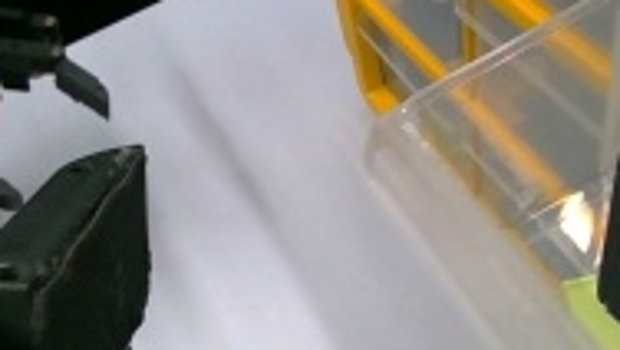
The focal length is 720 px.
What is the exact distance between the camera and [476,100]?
0.575 feet

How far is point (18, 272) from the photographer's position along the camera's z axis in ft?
0.228

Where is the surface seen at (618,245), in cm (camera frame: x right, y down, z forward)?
(4.4, 1.0, 10.2)

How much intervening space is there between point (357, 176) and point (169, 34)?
0.829 feet

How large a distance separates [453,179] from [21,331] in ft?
0.340

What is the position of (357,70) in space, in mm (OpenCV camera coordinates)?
(36, -78, 532)

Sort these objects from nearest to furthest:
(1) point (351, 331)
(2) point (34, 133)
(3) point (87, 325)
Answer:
(3) point (87, 325) → (1) point (351, 331) → (2) point (34, 133)

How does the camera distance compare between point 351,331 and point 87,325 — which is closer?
point 87,325

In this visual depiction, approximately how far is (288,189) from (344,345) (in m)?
0.129

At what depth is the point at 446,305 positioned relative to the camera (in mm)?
453

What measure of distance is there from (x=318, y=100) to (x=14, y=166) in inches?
10.25

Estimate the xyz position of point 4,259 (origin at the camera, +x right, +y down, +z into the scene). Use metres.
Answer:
(-0.030, 0.008, 0.072)

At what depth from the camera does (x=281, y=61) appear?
2.009 feet

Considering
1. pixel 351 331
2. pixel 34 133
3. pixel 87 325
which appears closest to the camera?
pixel 87 325

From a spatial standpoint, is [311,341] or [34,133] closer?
[311,341]

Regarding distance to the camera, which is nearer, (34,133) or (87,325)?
(87,325)

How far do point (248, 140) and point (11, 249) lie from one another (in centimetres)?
49.6

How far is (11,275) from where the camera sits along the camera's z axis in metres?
0.070

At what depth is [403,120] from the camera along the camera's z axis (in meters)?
0.165

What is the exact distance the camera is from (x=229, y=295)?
48.9 cm

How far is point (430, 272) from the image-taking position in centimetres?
46.8

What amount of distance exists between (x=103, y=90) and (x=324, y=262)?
18.3 centimetres

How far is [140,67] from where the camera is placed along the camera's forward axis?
2.114 feet
